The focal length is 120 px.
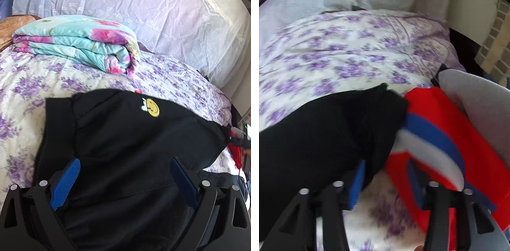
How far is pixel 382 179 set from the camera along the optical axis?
107 mm

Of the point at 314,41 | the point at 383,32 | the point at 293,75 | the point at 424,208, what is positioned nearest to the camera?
the point at 424,208

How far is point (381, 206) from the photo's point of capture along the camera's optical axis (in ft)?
0.300

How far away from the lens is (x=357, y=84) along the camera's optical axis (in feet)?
0.577

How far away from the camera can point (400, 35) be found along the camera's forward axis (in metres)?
0.288

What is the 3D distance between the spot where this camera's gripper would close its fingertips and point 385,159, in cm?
1.6

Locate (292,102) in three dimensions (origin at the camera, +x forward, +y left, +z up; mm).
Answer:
(135, 138, 37)

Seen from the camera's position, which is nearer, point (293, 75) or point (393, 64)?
point (293, 75)

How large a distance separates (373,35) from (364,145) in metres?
0.308

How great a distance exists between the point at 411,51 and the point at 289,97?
32.1 centimetres

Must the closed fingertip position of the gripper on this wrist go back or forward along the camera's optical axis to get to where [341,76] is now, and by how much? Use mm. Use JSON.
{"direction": "forward", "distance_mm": 56}

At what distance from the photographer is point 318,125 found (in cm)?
11.9

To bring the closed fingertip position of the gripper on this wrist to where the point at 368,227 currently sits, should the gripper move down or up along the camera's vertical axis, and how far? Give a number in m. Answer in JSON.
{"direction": "down", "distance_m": 0.048}

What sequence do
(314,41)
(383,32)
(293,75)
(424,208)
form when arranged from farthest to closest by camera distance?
(383,32) → (314,41) → (293,75) → (424,208)

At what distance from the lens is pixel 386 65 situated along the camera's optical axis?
23.0cm

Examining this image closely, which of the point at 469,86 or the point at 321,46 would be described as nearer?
the point at 469,86

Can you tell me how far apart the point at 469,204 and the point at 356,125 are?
0.408ft

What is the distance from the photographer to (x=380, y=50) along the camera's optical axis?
0.258m

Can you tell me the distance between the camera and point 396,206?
93mm

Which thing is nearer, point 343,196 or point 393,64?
point 343,196

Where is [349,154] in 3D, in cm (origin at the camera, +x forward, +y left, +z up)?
(11.4, 3.6, -2.9)

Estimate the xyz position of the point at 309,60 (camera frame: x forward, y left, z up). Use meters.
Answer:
(0.197, 0.166, 0.147)

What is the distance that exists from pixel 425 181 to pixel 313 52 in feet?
1.069

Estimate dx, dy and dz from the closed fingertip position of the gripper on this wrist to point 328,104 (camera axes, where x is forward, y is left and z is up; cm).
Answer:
(0.8, 7.3, 7.0)

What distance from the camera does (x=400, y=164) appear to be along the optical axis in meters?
0.110

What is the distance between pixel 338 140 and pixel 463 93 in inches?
5.83

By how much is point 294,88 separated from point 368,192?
191 mm
